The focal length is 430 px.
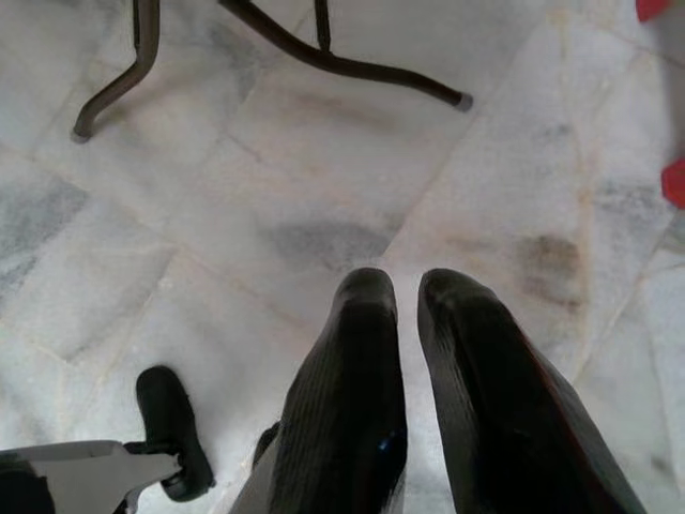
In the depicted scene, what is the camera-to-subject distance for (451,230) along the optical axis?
0.660 m

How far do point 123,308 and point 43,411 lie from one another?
20.0 cm

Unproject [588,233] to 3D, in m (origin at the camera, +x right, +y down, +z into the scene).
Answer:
(0.371, -0.028, 0.650)

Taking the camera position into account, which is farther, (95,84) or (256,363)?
(95,84)

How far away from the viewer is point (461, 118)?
26.82 inches

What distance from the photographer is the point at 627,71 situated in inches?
26.56

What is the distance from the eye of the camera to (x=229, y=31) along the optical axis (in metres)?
0.732

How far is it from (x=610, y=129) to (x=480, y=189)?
0.734ft

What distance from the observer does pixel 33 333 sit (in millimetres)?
688

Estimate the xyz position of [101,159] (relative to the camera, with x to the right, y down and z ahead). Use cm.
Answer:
(-40.6, -15.7, 72.1)

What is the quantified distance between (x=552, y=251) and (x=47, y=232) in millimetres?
810

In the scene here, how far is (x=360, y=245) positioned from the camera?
66.5 cm

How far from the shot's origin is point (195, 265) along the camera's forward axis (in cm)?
67.8

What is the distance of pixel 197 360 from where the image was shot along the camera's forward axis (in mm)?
658

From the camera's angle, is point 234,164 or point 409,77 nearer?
point 409,77

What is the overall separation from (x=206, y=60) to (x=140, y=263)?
1.175ft

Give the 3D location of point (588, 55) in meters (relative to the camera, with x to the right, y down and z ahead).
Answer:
(0.390, -0.314, 0.682)

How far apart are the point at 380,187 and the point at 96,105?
0.436 m

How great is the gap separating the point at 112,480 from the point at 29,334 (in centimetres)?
37.0

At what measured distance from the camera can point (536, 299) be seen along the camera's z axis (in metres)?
0.644
